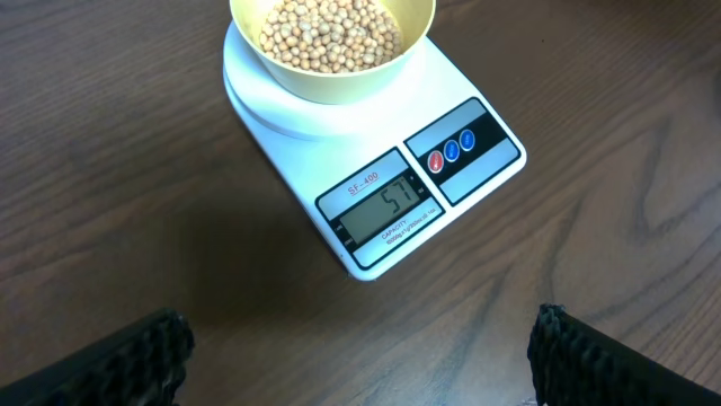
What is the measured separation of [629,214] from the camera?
26.2 cm

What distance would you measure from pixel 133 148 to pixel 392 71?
194 millimetres

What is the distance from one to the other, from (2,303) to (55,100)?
148mm

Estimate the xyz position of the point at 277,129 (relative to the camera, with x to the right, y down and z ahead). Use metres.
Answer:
(-0.057, -0.049, 0.242)

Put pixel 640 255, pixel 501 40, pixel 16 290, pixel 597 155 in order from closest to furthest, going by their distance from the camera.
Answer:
pixel 16 290
pixel 640 255
pixel 597 155
pixel 501 40

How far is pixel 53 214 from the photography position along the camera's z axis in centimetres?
24.4

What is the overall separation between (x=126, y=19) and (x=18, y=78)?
0.301 feet

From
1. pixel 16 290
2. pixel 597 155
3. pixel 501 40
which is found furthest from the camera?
pixel 501 40

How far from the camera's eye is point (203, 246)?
240mm

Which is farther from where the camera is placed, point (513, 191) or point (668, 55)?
point (668, 55)

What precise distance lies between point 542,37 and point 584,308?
0.227 m

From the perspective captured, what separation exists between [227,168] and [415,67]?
5.97 inches

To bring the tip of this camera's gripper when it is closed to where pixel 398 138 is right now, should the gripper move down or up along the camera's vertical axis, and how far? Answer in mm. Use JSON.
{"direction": "up", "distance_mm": 78}

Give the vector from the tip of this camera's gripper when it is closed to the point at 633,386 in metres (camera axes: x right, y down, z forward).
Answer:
(0.050, 0.000, -0.029)

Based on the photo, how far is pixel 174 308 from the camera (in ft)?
0.744

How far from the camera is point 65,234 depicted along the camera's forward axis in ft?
0.786

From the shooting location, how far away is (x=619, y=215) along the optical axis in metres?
0.261

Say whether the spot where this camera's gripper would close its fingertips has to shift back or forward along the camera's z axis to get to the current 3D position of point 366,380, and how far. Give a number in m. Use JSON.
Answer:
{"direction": "forward", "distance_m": 0.122}

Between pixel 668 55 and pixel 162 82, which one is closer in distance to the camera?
pixel 162 82

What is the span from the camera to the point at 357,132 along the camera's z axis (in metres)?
0.243

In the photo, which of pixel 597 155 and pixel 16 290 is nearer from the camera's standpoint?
pixel 16 290

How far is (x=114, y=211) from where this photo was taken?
0.807ft

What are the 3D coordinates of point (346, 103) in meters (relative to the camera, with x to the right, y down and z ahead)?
(-0.010, -0.063, 0.229)

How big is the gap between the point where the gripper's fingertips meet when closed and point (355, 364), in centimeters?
14.1

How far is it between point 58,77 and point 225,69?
14.6cm

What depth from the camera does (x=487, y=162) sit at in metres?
0.253

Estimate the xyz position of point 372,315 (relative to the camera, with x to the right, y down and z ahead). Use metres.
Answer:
(0.006, 0.070, 0.231)
